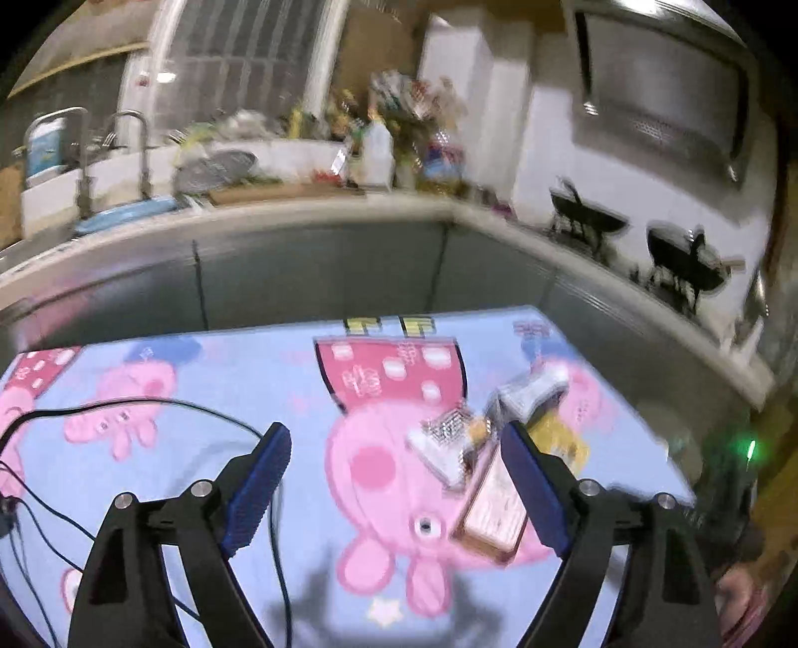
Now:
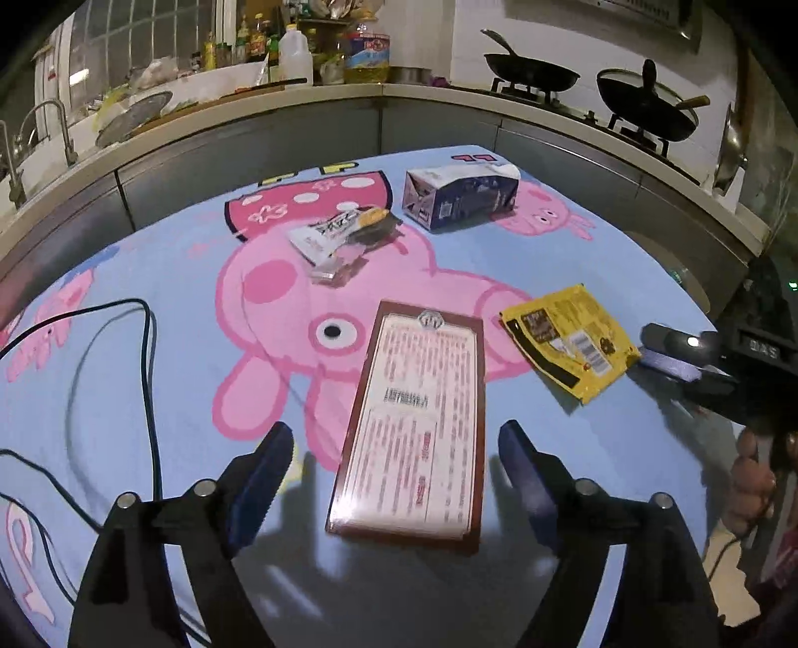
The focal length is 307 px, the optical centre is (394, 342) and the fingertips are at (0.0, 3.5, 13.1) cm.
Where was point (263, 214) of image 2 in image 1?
[357, 379]
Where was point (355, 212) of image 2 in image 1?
[459, 416]
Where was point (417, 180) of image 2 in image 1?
[506, 406]
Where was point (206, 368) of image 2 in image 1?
[329, 540]
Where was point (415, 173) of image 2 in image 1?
[506, 398]
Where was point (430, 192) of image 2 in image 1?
[514, 420]
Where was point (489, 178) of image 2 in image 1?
[553, 396]
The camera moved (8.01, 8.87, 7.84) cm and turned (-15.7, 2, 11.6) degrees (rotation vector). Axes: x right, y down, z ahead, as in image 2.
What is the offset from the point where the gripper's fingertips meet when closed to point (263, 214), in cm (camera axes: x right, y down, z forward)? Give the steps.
Match in image 1: (357, 379)
Lens distortion: too large to triangulate
Depth by eye ~ 28.1 cm
Right of the camera ~ -13.9 cm
Down from the camera ~ -13.4 cm
Offset = (right, down, depth) - fingertips = (-13.9, -13.4, 28.1) - (0.0, 3.5, 13.1) = (-13.9, -16.9, 15.0) cm
If I closed now, would that point be between the fingertips? no
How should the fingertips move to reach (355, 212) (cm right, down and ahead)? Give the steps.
Match in image 1: (459, 416)
Lens distortion: too large to triangulate
Depth by eye ~ 24.7 cm
Right of the camera ~ -3.4 cm
Down from the camera ~ -11.3 cm
Offset = (right, down, depth) - fingertips = (-3.4, -11.3, 24.7) - (0.0, 3.5, 13.1) = (-3.4, -14.8, 11.6) cm
If I closed now, would that point be between the fingertips? no
